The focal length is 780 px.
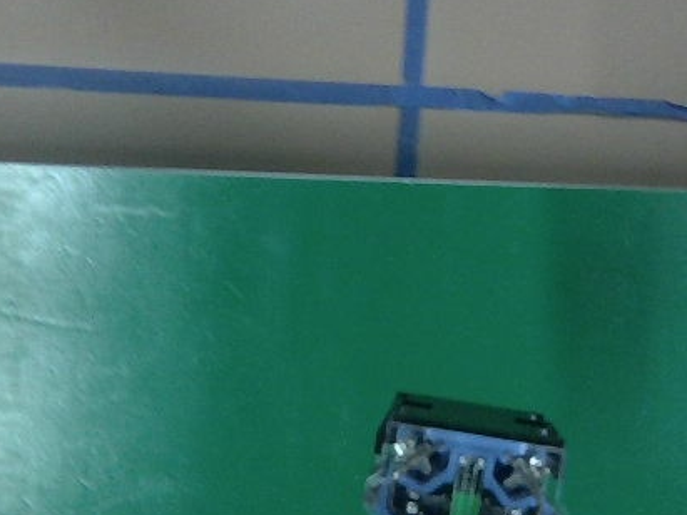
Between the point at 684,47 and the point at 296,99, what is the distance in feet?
0.593

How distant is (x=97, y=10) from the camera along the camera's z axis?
13.91 inches

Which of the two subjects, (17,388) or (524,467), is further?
(17,388)

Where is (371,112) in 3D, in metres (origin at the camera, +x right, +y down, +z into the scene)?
(0.013, -0.065, 0.356)

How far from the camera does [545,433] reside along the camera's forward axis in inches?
6.39

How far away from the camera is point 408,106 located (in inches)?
14.00

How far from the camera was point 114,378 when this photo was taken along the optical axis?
0.289 meters

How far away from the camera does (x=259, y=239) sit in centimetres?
28.7

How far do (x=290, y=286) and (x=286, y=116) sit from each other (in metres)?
0.100

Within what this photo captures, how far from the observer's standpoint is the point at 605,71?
35.6 cm

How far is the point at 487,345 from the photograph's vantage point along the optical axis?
28.9 centimetres

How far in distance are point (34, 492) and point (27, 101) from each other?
0.169 m

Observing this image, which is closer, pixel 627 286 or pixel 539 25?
pixel 627 286

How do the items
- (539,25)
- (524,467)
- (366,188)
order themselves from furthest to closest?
(539,25), (366,188), (524,467)

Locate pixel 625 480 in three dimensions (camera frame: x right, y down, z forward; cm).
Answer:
(10.9, 8.6, 29.0)

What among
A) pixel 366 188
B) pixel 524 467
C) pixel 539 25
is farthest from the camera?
pixel 539 25

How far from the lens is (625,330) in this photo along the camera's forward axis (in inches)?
11.40

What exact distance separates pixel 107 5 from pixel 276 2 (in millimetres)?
73

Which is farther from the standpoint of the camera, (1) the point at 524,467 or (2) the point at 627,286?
(2) the point at 627,286

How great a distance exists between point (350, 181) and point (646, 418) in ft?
0.476

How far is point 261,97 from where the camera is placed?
1.165ft

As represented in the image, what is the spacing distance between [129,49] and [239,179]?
10.8cm

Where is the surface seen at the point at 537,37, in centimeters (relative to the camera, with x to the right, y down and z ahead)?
(8.9, -10.0, 35.5)
